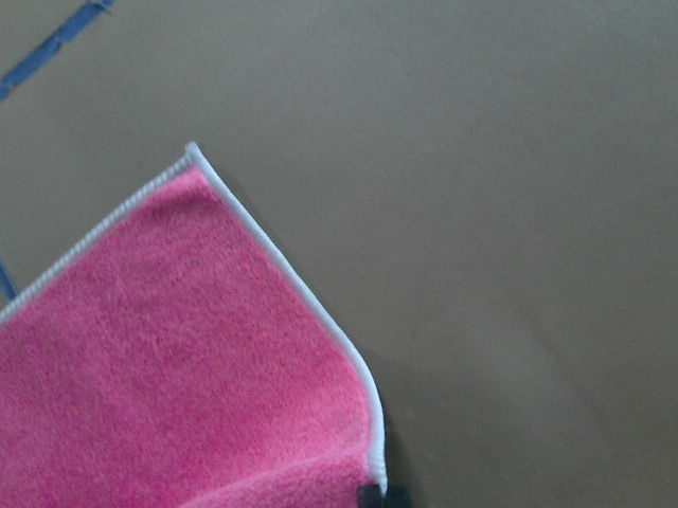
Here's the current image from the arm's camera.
[request] depth from camera for the surface at 589,313
[cm] Leave out the unit.
[reply] 22.0
[request] How far is the surface at 586,114 from me, looking through this camera, in cm? Leave out the unit.
[reply] 22.0
[request] So how far is the surface at 641,484 from the surface at 589,313, in cm? Leave out the unit.
[reply] 7.9
[request] Give the depth of the surface at 468,88 relative to the camera. [cm] Leave out the unit.
[reply] 22.8
[request] what depth is the surface at 519,144 at
[cm] Leave out the unit.
[reply] 22.4
[request] If I drew a straight line from the surface at 519,144 to the surface at 468,88, how long would it be, in cm? Leave out the unit.
[reply] 3.5
[request] What distance separates the surface at 530,280 from the camera, in cm? Leave out the unit.
[reply] 22.4
